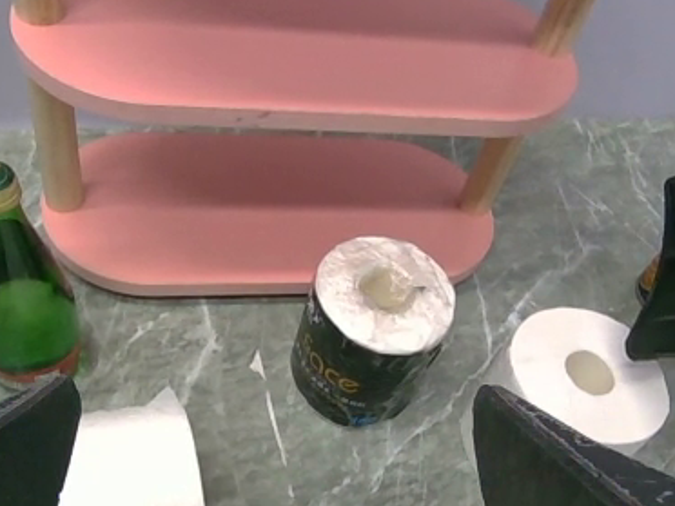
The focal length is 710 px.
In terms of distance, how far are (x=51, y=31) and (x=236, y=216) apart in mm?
213

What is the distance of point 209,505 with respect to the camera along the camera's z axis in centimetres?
46.2

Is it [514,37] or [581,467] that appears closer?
[581,467]

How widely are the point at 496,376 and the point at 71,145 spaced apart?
0.352 metres

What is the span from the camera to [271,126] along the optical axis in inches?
17.82

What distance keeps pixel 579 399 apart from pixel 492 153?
0.794ft

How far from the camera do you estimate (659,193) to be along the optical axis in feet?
2.614

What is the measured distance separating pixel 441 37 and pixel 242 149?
0.710 ft

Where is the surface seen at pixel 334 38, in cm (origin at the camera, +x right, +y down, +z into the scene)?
(-0.3, -14.7, 50.7)

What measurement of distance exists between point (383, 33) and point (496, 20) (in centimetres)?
10.0

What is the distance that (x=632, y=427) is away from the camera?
449mm

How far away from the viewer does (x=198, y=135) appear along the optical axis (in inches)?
26.14

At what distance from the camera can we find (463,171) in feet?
2.473

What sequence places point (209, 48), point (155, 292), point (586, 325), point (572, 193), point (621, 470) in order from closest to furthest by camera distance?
1. point (621, 470)
2. point (209, 48)
3. point (586, 325)
4. point (155, 292)
5. point (572, 193)

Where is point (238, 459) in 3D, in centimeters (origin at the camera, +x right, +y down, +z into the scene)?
(-7.0, 14.6, 48.9)

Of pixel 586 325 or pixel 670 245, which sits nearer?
pixel 670 245

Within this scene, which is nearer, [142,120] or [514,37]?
[142,120]

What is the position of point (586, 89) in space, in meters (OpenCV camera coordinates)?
(0.282, -0.183, 0.837)

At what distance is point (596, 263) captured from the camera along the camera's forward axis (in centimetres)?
70.0

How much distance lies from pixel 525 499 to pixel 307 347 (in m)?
0.391

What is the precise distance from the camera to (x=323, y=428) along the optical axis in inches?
20.41

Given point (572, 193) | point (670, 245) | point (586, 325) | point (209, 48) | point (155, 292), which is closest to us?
point (670, 245)

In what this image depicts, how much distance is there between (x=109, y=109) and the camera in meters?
0.424
